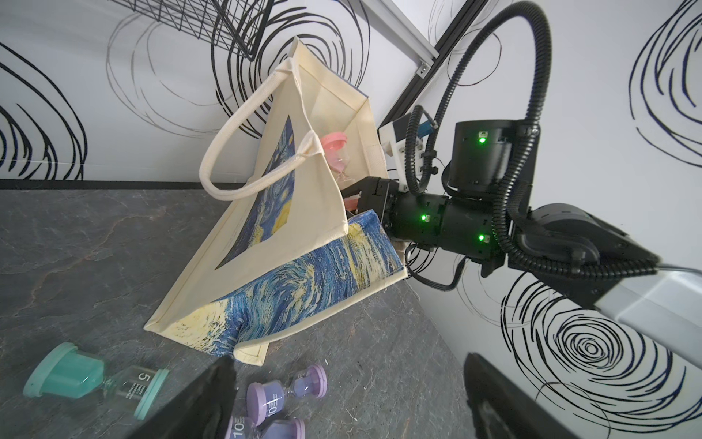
[request] closer to camera: the point at <58, 302> or the point at <123, 73>? Answer in a sentence.
[reply] Of the point at <58, 302> and the point at <123, 73>, the lower depth value goes to the point at <58, 302>.
[request] closer to camera: the point at <264, 17> or the point at <393, 264>? Answer in a sentence.
[reply] Of the point at <264, 17> and the point at <393, 264>, the lower depth value goes to the point at <393, 264>.
[request] closer to camera: the point at <331, 272> or the point at <396, 146>? Answer in a sentence.
[reply] Of the point at <331, 272> and the point at <396, 146>, the lower depth value goes to the point at <331, 272>.
[request] How far does the camera sit from the point at <91, 240> (centimeters)? Answer in a sentence.
[reply] The distance from the camera to the point at <91, 240> is 33.6 centimetres.
[request] Please estimate how far the point at <58, 302> lies from the point at <331, 272>. Give it in centimeters. Answer in a sentence.
[reply] Between the point at <58, 302> and the point at <331, 272>, the distance is 31.9 centimetres.
[request] how far is the point at <91, 240> from the point at <396, 146> in real life
Give it in centimeters. Answer in a sentence.
[reply] In the real scene, the point at <396, 146> and the point at <91, 240> are separated by 43.0 centimetres, point to point.
